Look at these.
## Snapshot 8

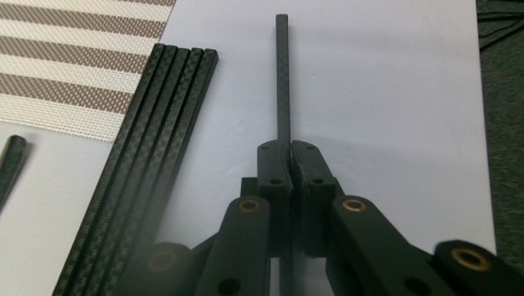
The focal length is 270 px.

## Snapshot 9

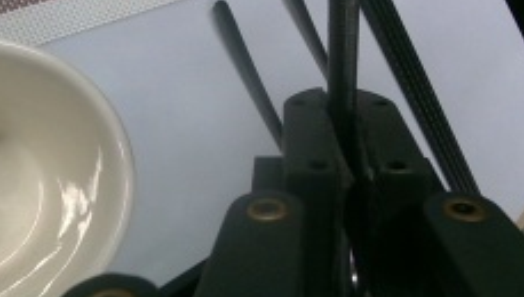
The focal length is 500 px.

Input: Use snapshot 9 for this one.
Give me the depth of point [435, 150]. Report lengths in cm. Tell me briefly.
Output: Point [435, 150] sits about 29 cm away.
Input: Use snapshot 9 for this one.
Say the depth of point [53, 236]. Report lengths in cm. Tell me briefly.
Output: Estimated at 16 cm.
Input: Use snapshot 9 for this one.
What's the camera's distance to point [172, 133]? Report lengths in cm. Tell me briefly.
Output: Point [172, 133] sits about 20 cm away.
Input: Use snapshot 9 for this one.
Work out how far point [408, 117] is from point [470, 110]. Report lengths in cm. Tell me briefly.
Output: Around 6 cm, point to point.
